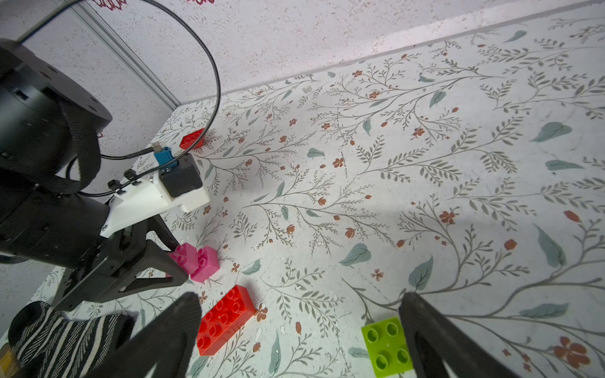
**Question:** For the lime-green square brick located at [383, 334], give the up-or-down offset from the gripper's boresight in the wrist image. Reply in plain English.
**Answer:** Nudge it 8.7 cm down.

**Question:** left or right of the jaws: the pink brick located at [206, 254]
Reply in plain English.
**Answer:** Left, no doubt.

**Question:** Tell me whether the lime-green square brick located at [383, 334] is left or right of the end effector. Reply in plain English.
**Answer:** The answer is right.

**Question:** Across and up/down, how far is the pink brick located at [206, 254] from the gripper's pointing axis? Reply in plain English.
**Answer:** You'd move 12.8 cm left and 11.8 cm down.

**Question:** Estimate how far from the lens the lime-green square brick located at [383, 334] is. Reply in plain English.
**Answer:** Approximately 16.8 cm.

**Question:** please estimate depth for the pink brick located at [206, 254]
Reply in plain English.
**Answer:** I'd estimate 28.6 cm.

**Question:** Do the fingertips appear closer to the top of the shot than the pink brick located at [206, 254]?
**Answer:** No.

